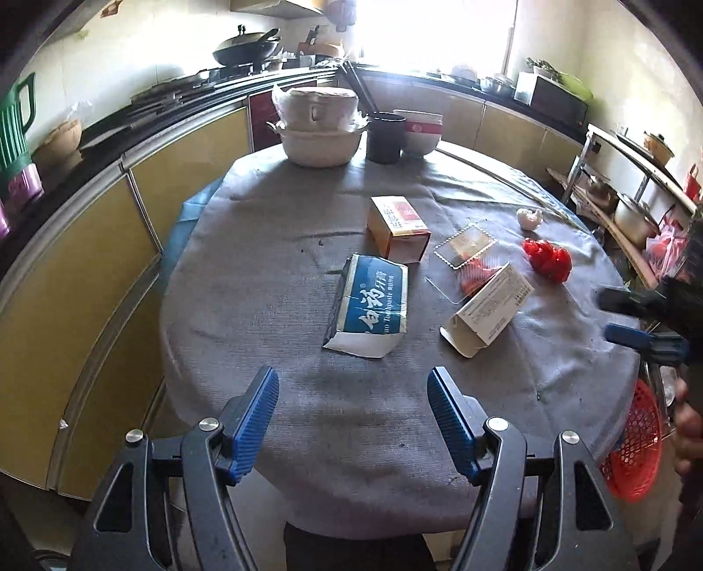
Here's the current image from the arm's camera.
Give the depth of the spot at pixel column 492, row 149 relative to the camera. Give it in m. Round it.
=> 1.26
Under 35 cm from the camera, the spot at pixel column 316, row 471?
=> yes
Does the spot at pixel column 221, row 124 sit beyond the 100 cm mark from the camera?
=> no
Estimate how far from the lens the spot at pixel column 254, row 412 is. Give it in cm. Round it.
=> 9
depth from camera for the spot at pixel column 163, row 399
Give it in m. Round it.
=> 0.50
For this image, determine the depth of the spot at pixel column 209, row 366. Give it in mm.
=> 220
